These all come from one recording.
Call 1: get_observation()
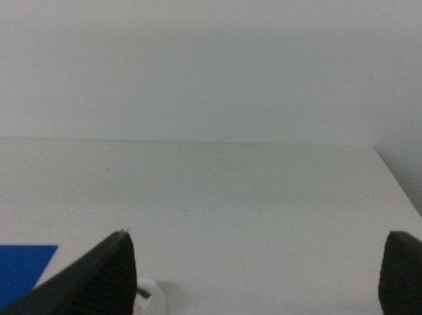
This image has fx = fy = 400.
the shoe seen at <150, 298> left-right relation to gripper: left
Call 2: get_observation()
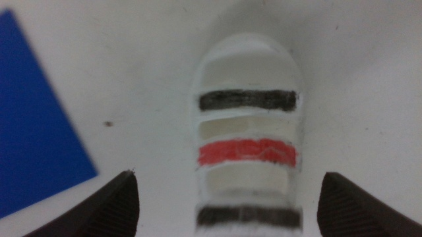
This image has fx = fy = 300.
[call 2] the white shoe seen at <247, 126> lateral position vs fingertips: right: 10 millimeters
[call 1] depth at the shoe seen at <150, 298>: 338 millimeters
